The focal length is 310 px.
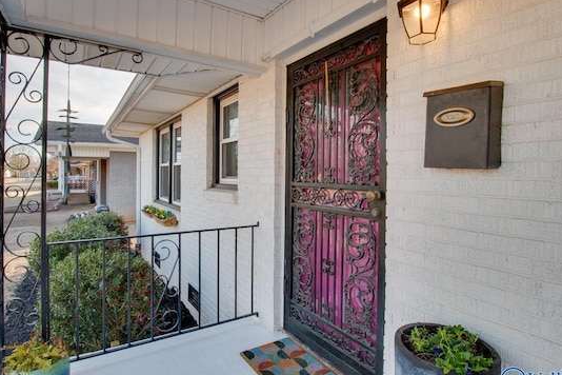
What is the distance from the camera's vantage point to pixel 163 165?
6.34 meters

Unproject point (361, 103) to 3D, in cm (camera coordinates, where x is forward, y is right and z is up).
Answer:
(202, 52, 54)

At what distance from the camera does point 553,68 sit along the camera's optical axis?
3.82 ft

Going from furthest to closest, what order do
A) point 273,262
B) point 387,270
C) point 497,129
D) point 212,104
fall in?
1. point 212,104
2. point 273,262
3. point 387,270
4. point 497,129

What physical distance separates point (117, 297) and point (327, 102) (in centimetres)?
289

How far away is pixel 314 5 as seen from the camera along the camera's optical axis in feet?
7.12

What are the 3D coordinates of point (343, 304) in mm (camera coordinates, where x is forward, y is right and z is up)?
(2201, 430, -815)

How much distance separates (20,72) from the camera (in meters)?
1.82

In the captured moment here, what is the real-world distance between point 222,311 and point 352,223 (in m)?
2.37

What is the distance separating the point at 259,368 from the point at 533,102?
7.10 ft

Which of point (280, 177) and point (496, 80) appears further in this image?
point (280, 177)

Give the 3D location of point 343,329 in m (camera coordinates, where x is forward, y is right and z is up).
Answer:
(2.20, 0.43, -0.98)

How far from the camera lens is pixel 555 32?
116 centimetres

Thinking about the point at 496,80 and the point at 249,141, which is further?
the point at 249,141

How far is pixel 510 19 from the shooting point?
1.27m

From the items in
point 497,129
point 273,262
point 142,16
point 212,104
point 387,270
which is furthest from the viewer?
point 212,104

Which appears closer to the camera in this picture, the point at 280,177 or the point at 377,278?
the point at 377,278

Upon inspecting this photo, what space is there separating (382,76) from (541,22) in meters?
0.77

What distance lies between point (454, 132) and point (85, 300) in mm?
3459

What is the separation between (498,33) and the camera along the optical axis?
4.27 ft

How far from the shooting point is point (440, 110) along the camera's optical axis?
4.77 ft

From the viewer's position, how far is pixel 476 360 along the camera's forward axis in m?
1.21

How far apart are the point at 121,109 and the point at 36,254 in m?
2.58
